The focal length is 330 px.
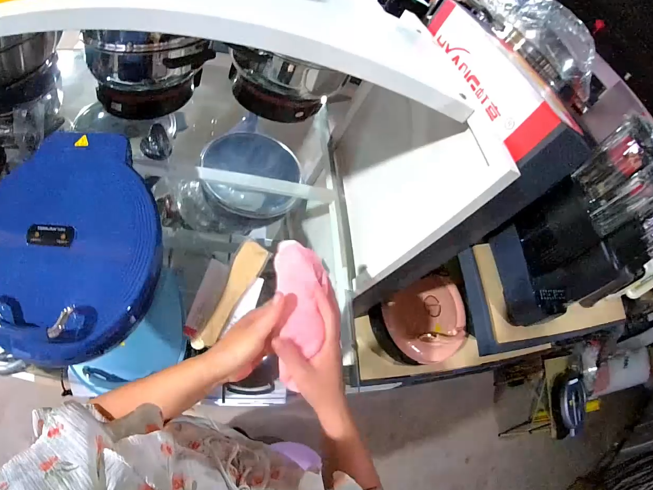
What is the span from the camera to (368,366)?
36.73 inches

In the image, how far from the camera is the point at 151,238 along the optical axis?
414 mm

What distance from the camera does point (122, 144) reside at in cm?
45.2

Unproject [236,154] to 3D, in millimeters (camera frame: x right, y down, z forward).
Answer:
(-282, -289, 978)

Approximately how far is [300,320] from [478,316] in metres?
0.357

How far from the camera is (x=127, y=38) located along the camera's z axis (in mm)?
440

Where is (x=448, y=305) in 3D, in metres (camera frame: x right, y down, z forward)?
(0.389, 0.186, 0.964)

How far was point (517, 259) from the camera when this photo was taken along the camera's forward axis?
51.5 cm

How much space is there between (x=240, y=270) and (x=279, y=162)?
564mm

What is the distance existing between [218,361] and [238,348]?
27 mm

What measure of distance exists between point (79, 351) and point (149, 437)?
0.229 meters

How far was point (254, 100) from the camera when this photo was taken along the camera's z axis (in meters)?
0.750

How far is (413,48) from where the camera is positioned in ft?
1.349

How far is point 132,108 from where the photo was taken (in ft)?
1.934

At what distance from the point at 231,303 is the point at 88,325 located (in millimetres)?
239

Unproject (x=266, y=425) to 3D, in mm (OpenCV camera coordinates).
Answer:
(-239, 751, 1186)

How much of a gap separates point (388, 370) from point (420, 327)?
185 millimetres

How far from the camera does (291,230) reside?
1110 millimetres
